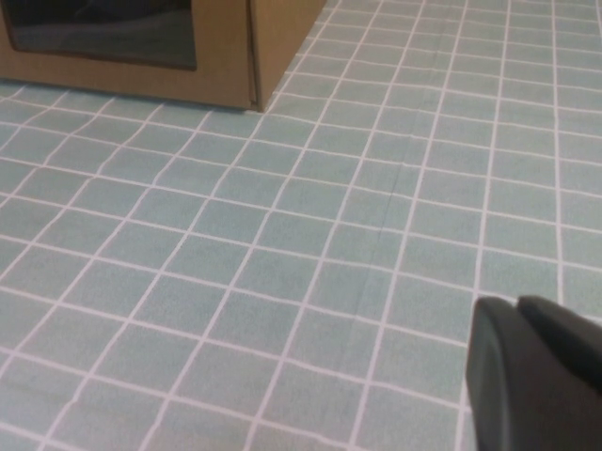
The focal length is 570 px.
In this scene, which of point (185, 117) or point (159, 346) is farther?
point (185, 117)

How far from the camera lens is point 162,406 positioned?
28.6 centimetres

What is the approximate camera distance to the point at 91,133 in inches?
18.65

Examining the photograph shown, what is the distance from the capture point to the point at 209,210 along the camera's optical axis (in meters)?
0.40

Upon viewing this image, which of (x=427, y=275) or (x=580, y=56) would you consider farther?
(x=580, y=56)

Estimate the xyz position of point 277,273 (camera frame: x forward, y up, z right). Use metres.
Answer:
(0.352, -0.026, -0.010)

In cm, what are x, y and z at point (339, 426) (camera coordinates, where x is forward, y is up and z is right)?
(27.6, -9.4, 2.2)

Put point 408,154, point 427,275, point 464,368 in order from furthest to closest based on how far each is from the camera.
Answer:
point 408,154, point 427,275, point 464,368

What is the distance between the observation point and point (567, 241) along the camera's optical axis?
36.8 centimetres

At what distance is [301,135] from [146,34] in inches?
6.06

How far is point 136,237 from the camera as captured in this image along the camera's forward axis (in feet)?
1.25

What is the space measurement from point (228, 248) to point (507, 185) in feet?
0.68

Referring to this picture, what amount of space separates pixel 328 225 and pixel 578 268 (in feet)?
0.51

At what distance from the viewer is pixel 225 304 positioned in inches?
13.14

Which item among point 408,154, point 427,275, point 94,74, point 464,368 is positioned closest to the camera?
point 464,368

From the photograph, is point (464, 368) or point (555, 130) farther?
point (555, 130)

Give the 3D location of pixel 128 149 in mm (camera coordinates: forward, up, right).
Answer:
(457, 66, -132)

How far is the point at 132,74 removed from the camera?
50.2 centimetres

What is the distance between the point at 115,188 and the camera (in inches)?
16.52

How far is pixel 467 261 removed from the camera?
0.36 meters

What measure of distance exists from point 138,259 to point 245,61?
0.20 metres

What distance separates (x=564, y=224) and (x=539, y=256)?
0.129ft

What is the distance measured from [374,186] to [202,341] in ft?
0.58
